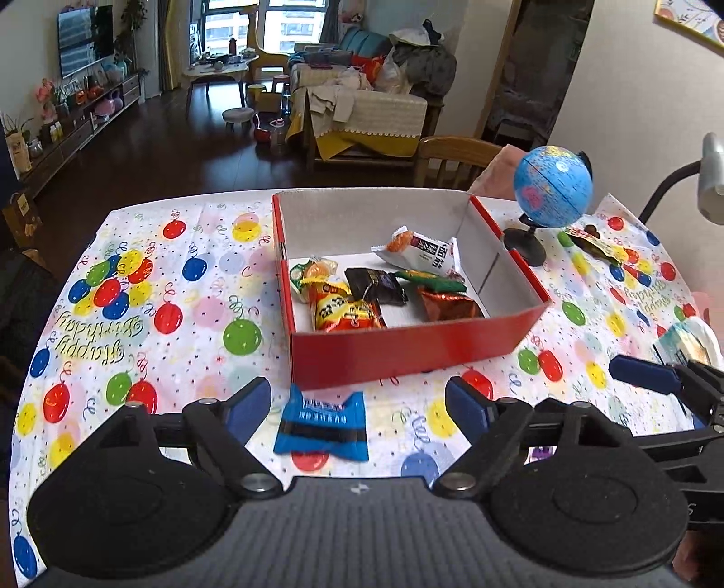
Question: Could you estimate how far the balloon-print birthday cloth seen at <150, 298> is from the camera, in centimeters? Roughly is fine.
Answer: 39 centimeters

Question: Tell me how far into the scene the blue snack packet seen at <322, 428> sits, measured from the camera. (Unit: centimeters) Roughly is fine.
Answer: 29 centimeters

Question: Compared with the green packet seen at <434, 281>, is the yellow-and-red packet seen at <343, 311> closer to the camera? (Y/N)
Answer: Y

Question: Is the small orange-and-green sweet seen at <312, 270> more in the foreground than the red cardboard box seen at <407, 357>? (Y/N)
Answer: N

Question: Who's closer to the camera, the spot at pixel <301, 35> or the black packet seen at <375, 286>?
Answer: the black packet seen at <375, 286>

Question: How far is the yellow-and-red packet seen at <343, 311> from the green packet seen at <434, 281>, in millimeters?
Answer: 128 millimeters

